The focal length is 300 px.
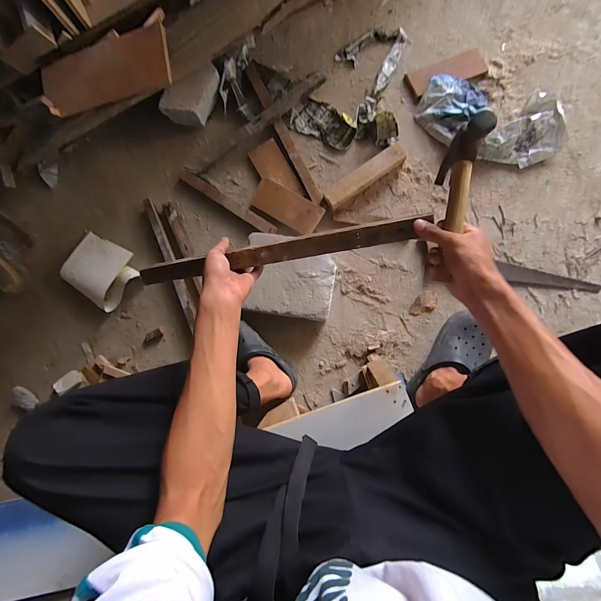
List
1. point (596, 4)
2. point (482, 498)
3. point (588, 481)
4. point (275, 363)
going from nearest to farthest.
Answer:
point (588, 481) → point (482, 498) → point (275, 363) → point (596, 4)

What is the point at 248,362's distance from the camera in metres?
0.687

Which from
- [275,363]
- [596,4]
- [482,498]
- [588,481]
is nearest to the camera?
[588,481]

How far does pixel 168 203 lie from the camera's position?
86.0cm

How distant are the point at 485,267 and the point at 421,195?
19.78 inches

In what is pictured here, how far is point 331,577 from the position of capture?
0.278m

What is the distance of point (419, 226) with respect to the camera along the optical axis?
1.362 feet

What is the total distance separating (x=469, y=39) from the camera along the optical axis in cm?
83.0

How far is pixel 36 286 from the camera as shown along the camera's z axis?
88.0cm

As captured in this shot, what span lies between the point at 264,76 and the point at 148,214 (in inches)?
21.13

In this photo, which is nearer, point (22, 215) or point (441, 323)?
point (441, 323)

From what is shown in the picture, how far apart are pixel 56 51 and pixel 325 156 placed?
2.848 ft

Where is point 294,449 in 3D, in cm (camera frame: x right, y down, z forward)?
(-1.0, 22.6, 45.3)

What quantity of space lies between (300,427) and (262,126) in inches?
31.18

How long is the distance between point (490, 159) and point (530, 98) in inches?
6.55

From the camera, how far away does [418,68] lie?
0.840 m

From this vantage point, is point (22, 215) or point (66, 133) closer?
point (66, 133)

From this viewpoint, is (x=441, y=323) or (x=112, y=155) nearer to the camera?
(x=441, y=323)

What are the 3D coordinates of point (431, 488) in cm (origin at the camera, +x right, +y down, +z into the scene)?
(16.8, 24.0, 38.2)

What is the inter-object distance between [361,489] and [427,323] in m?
0.478

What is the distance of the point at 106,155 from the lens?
93.9 cm

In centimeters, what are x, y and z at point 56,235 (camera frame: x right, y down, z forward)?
(-75.1, -20.1, 92.0)

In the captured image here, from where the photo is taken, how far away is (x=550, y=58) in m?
0.790
